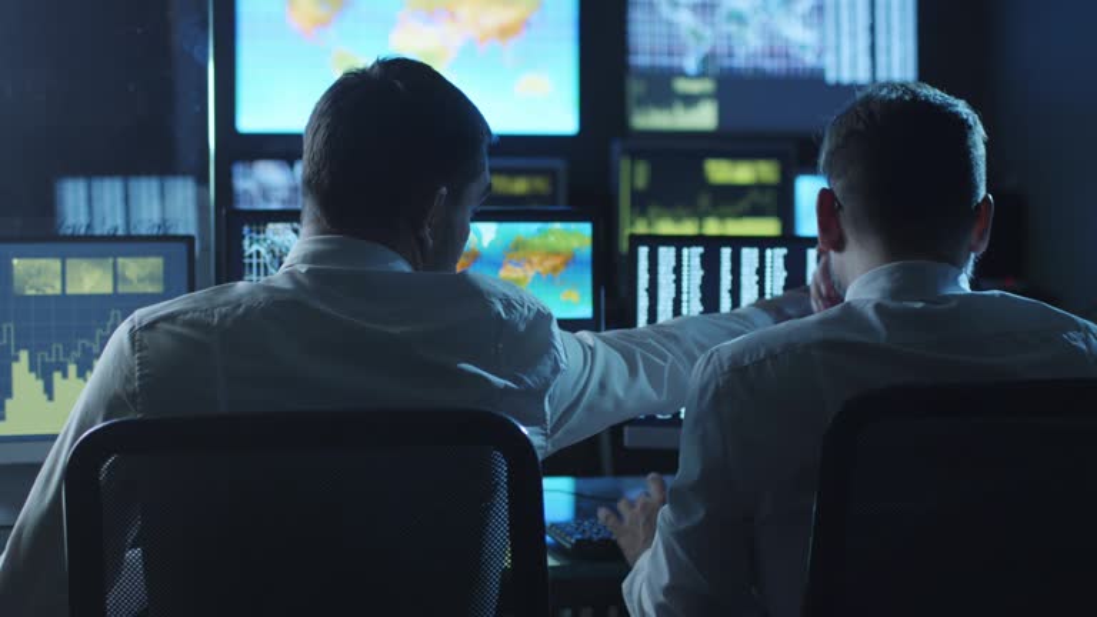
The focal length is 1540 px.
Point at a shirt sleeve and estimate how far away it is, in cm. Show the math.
Pixel: (633, 370)
Edges: (550, 413), (762, 310)
Size in the image = sqrt((762 - 550)^2 + (413 - 310)^2) = 236 px
True size ≈ 29.8 cm
Distance from the camera = focal length * true size / size in the image = 1540 * 29.8 / 236 = 194.5 cm
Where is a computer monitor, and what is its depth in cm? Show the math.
Pixel: (489, 252)
Edges: (229, 237), (597, 269)
Size in the image = sqrt((597 - 229)^2 + (269 - 237)^2) = 369 px
True size ≈ 57.1 cm
Distance from the camera = focal length * true size / size in the image = 1540 * 57.1 / 369 = 238.3 cm
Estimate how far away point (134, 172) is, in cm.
255.1
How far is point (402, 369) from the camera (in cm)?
162.5
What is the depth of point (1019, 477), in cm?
150.7
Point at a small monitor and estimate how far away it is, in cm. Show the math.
Pixel: (706, 292)
Edges: (624, 440), (753, 239)
Size in the image = sqrt((753 - 624)^2 + (440 - 239)^2) = 239 px
True size ≈ 36.5 cm
Distance from the camera = focal length * true size / size in the image = 1540 * 36.5 / 239 = 235.2 cm
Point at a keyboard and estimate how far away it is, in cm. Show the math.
Pixel: (584, 540)
Edges: (547, 529), (620, 552)
Size in the image = sqrt((620 - 547)^2 + (552 - 529)^2) = 77 px
True size ≈ 9.9 cm
Distance from the camera = focal length * true size / size in the image = 1540 * 9.9 / 77 = 198.0 cm
